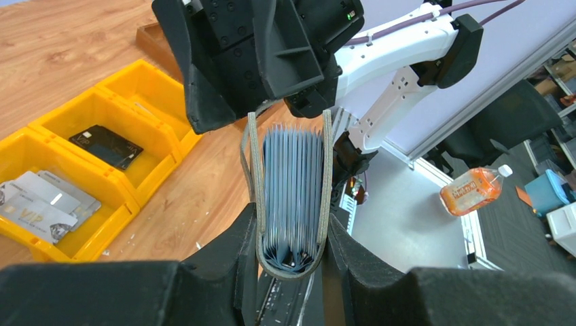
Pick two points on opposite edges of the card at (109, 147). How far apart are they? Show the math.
True span ≈ 9.6 cm
Opposite edges: (81, 131), (133, 160)
Span in pixels = √((133 - 81)² + (160 - 131)²) = 60 px
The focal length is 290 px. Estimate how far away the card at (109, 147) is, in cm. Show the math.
Depth = focal length × true span / span in pixels = 290 × 9.6 / 60 = 46.4 cm
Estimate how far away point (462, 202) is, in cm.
86.9
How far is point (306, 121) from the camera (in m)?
0.820
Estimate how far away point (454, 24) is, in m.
0.378
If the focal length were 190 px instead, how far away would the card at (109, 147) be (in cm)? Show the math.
Depth = focal length × true span / span in pixels = 190 × 9.6 / 60 = 30.4 cm
